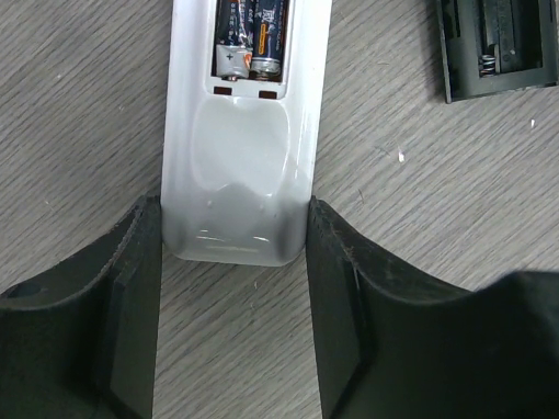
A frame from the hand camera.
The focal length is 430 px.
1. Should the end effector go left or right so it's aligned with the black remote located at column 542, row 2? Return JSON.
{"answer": "right"}
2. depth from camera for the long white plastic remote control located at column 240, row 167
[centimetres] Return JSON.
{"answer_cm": 13.3}
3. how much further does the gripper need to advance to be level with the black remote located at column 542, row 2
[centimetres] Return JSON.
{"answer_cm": 4.5}
